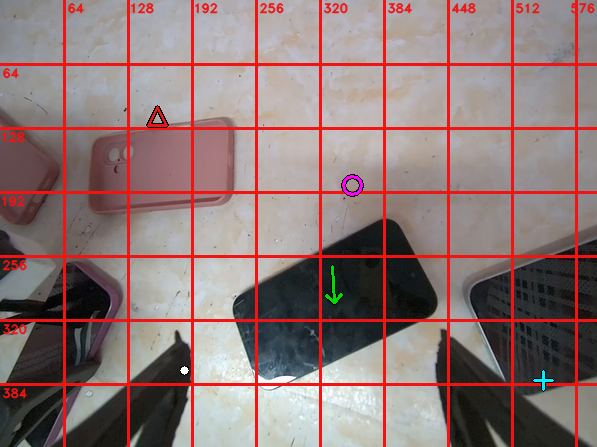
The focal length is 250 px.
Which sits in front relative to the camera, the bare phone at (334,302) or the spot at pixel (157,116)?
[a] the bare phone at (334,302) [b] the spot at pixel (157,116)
[a] the bare phone at (334,302)
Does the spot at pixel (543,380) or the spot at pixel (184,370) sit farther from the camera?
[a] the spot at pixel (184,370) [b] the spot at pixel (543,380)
[b] the spot at pixel (543,380)
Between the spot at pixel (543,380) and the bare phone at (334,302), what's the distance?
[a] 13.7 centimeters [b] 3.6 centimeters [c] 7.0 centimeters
[a] 13.7 centimeters
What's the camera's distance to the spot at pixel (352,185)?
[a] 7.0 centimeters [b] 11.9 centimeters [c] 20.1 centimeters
[c] 20.1 centimeters
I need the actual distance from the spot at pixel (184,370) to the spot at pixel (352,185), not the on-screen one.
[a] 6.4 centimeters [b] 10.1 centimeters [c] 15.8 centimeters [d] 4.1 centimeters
[c] 15.8 centimeters
